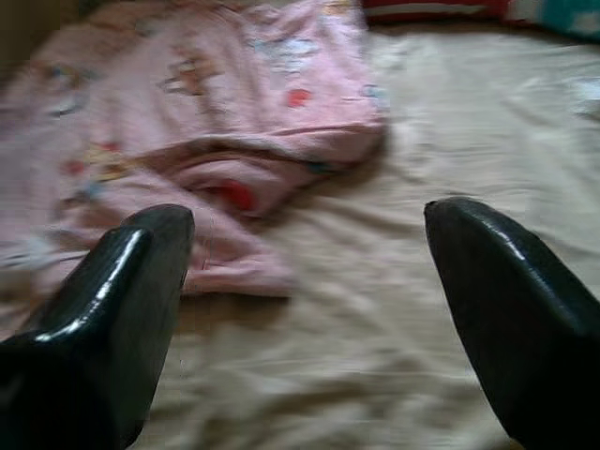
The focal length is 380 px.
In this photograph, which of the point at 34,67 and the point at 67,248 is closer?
the point at 67,248

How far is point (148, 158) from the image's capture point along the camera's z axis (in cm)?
54.9

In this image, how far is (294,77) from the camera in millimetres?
827

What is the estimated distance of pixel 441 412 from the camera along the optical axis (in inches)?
13.69

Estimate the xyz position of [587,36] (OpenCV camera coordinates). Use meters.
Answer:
(0.625, -0.401, 0.796)

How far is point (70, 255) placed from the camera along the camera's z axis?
45.1cm

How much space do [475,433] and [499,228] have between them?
34.2 cm

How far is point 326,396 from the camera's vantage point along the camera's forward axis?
1.208 feet

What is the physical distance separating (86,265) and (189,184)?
1.571ft

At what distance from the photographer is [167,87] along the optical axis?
857mm

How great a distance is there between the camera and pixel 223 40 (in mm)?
995

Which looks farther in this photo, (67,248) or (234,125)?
(234,125)

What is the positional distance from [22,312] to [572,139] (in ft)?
2.671

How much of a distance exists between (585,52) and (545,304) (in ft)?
3.295

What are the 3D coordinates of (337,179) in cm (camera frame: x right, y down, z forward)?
(6.3, -6.8, 59.1)

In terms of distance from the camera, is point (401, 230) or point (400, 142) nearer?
point (401, 230)

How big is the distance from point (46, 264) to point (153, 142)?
1.080 feet

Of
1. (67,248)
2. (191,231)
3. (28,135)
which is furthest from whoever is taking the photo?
(28,135)

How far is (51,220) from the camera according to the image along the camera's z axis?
0.584 m

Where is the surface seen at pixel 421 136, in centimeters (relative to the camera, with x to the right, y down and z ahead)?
(21.7, -15.0, 64.8)

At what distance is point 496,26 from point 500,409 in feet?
3.532

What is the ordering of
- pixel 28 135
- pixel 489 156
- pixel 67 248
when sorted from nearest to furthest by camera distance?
1. pixel 67 248
2. pixel 489 156
3. pixel 28 135

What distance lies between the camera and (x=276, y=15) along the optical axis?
41.27 inches
